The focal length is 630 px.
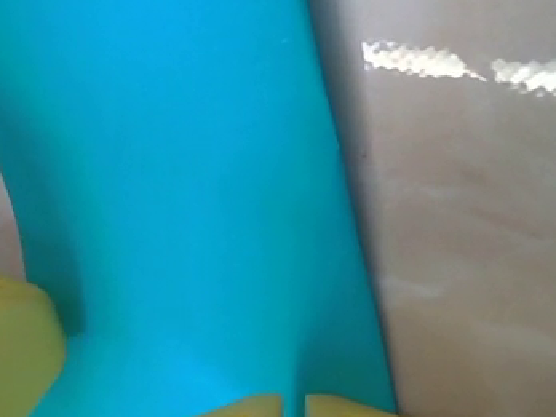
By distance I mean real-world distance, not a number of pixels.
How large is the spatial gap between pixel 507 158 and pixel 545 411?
0.093 feet

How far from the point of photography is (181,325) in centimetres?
10.8

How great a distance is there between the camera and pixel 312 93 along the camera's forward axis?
3.16 inches

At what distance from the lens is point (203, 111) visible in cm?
9.4

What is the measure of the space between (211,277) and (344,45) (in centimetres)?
4.3

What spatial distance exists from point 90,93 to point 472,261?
7.3cm

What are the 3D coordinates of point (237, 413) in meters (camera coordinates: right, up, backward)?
(-0.005, -0.027, -0.083)

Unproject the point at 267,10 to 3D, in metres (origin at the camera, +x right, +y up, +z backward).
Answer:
(-0.001, 0.026, -0.082)

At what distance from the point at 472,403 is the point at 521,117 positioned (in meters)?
0.034

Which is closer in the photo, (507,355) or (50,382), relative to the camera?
(507,355)

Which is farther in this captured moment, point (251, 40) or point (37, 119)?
point (37, 119)

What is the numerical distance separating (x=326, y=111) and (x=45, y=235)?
3.06 inches

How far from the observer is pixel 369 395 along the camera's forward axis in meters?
0.085

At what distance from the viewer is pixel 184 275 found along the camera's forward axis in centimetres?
10.5

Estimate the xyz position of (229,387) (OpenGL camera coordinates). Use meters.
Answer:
(-0.008, -0.029, -0.103)

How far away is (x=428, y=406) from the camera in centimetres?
7.9

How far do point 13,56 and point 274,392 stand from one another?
83 millimetres

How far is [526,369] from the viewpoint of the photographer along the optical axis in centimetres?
6.9

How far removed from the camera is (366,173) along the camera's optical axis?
0.078 metres

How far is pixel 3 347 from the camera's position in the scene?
0.112 metres

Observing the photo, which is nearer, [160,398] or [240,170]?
[240,170]

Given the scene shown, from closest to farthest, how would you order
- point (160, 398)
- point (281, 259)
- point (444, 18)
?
point (444, 18), point (281, 259), point (160, 398)

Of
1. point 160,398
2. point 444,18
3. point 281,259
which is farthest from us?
point 160,398
